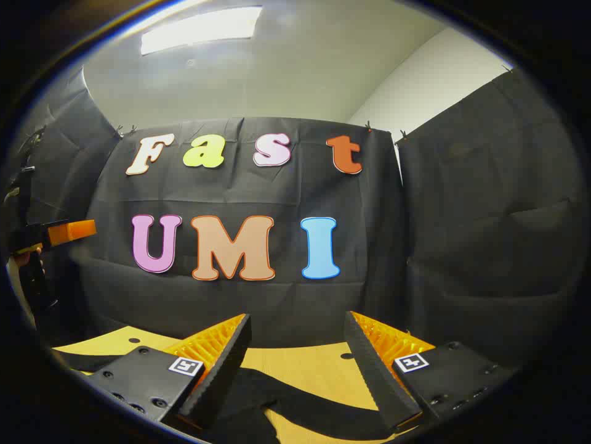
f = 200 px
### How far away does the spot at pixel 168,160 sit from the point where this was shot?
939 mm

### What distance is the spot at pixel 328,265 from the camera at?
927 mm

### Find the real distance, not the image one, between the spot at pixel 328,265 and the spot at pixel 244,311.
453 mm

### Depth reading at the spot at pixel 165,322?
653 mm

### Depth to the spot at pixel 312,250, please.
931 mm

